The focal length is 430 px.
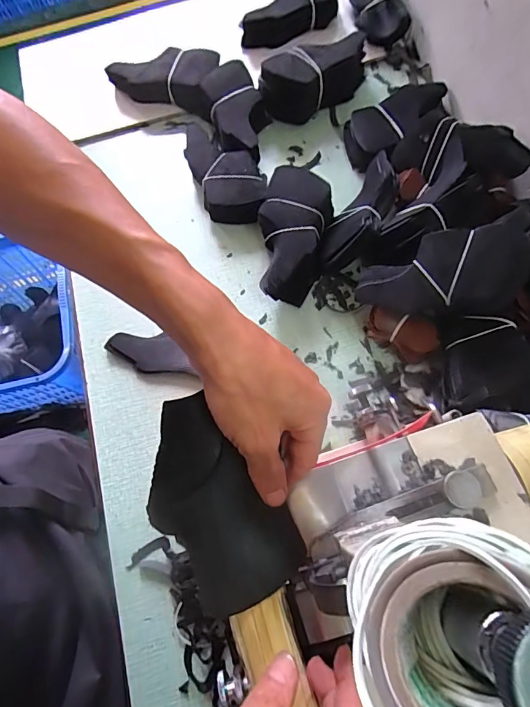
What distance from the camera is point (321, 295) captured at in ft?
1.679

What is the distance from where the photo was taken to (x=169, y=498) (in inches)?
10.61

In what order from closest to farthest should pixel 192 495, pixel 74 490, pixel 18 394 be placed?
pixel 192 495 → pixel 74 490 → pixel 18 394

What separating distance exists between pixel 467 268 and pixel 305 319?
0.178 metres

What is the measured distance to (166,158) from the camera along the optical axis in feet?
2.193

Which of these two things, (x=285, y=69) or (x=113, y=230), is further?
(x=285, y=69)

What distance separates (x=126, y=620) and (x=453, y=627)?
0.379 meters

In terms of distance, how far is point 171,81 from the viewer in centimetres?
58.7

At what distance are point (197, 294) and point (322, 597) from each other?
0.208m

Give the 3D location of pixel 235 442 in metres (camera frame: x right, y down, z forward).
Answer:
(-0.018, 0.052, 0.246)

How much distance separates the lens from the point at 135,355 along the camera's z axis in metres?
0.484

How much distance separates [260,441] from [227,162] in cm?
42.2

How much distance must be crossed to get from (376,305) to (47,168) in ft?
1.085

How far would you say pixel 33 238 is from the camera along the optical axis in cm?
26.4

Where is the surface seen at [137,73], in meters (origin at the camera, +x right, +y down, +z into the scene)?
(-0.177, -0.384, 0.594)

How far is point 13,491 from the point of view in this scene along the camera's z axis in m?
0.384

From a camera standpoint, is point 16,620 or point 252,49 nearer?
point 16,620

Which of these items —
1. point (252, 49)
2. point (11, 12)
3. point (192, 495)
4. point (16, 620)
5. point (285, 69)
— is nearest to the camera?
point (192, 495)

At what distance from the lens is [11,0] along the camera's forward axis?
1713 millimetres

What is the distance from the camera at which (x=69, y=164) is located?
9.44 inches

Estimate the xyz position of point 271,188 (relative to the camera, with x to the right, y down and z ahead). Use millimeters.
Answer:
(7, -190, 499)

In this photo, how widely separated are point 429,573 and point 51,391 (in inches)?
46.02

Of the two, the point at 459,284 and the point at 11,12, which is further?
the point at 11,12
